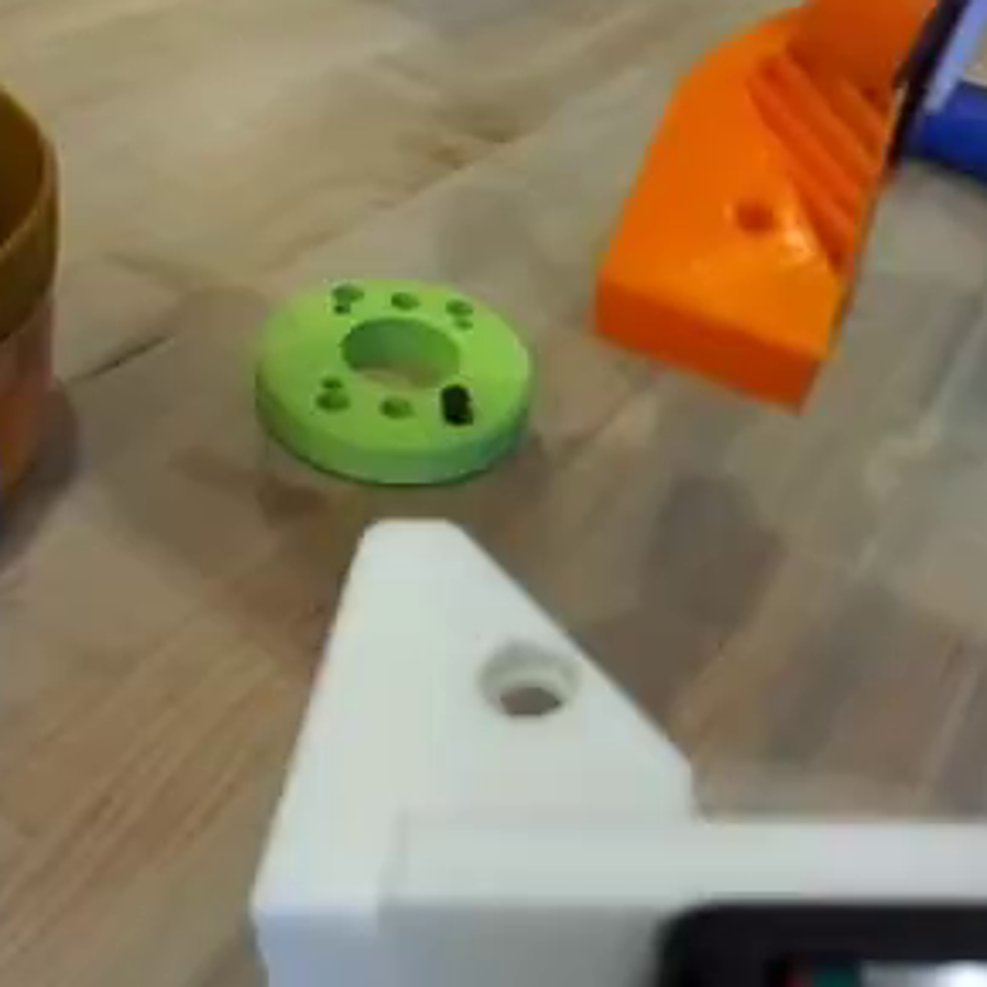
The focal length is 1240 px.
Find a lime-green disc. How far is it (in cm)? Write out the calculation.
Position in the image: (393, 386)
Opposite edges: (256, 382), (529, 382)
Apparent size = 529 − 256 = 273 px
Actual size ≈ 8.5 cm
Distance = focal length × actual size / apparent size = 1240 × 8.5 / 273 = 38.6 cm
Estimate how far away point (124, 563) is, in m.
0.336
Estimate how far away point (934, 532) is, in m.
0.430
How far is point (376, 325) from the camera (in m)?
0.416
